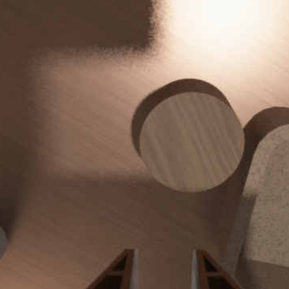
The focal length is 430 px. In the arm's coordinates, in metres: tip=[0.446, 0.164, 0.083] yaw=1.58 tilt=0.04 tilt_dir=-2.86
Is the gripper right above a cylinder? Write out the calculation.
Cylinder: pixel (191, 136)
Where the gripper would land: (168, 166)
Offset right in the image ≈ 0.008 m
Offset up in the image ≈ 0.024 m
Image right, in the arm's axes = (cos(yaw), sin(yaw)) = (cos(1.58), sin(1.58)) = (-0.009, 1.000)
Image up, in the arm's axes = (-sin(yaw), cos(yaw)) = (-1.000, -0.009)
Move = offset right × image right + offset up × image up = 0.008 × (-0.009, 1.000) + 0.024 × (-1.000, -0.009) = (-0.024, 0.008) m
Target = tip + move = (0.446, 0.164) + (-0.024, 0.008) = (0.422, 0.172) m
Length of the move = √((-0.024)² + 0.008²) = 0.025 m
Lined up (within 0.02 m)? 0.025 ≥ 0.02, so no
